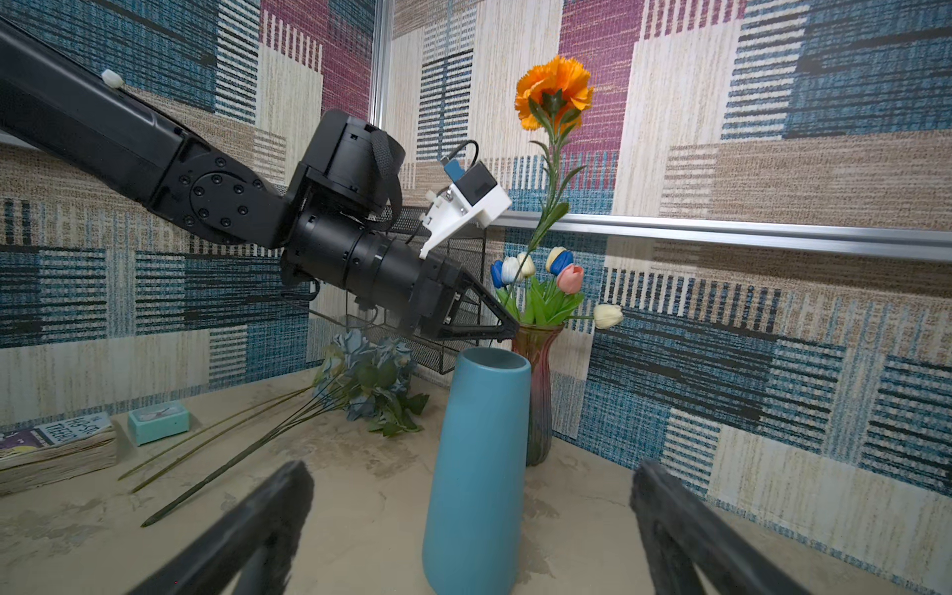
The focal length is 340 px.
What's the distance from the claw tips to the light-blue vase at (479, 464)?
roughly 22.2 cm
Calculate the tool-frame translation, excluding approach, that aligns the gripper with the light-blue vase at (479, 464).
right: 1.0 cm, down: 17.3 cm
